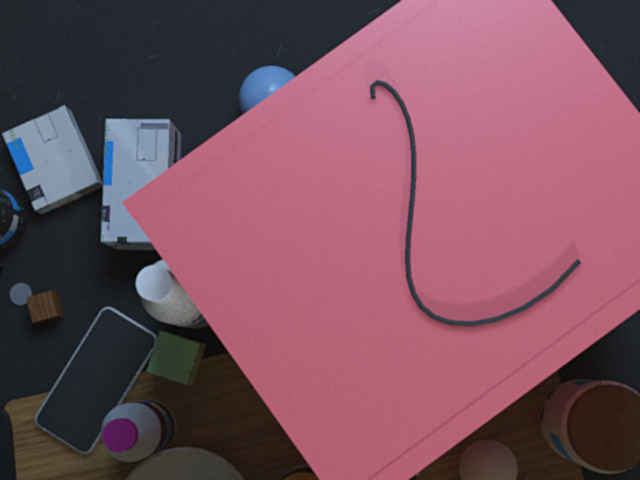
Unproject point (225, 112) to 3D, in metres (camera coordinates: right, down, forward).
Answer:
(-0.100, -0.135, 1.208)

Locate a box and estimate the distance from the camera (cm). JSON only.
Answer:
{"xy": [52, 160], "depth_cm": 118.1}

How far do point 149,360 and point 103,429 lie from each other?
13.3cm

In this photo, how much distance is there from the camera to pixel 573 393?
1040 millimetres

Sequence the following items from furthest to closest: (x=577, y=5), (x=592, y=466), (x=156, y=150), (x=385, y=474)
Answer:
1. (x=577, y=5)
2. (x=156, y=150)
3. (x=592, y=466)
4. (x=385, y=474)

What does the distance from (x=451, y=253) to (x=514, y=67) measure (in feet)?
0.436

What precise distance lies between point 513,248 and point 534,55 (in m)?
0.131

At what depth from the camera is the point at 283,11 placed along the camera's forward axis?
1.218 m

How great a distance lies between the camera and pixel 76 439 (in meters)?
1.167

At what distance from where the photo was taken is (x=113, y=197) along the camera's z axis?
44.30 inches

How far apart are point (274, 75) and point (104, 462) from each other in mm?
431

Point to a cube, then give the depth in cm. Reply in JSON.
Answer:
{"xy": [176, 358], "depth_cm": 113.8}

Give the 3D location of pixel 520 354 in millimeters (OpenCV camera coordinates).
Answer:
(131, 75, 747)

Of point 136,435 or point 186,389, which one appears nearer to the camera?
point 136,435

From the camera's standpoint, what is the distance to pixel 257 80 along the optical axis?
1146 millimetres

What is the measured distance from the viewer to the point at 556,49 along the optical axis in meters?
0.768

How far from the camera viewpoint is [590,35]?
1.201 meters

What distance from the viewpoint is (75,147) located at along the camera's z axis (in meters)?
1.181

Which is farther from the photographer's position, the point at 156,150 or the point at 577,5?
the point at 577,5
